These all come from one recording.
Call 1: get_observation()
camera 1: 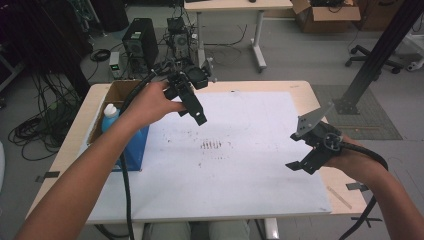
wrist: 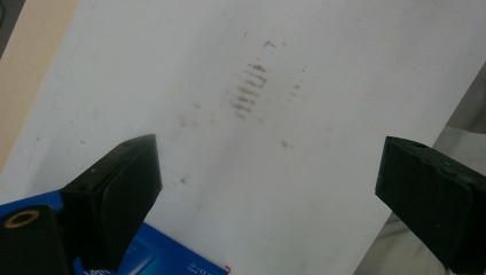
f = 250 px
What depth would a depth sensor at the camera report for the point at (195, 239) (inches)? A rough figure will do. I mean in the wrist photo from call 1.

13

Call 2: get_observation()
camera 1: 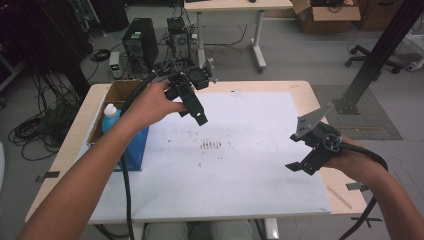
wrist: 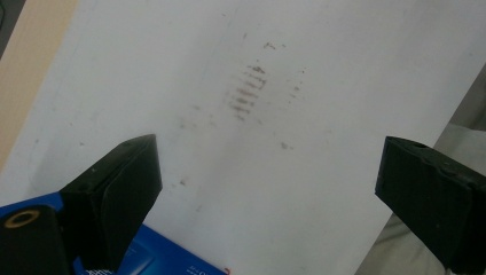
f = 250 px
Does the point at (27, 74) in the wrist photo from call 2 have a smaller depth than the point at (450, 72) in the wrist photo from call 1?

No

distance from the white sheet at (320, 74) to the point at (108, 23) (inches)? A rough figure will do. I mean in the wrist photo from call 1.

12

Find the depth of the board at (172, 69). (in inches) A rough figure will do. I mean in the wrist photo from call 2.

13

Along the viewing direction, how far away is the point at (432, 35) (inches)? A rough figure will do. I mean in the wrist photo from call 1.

12

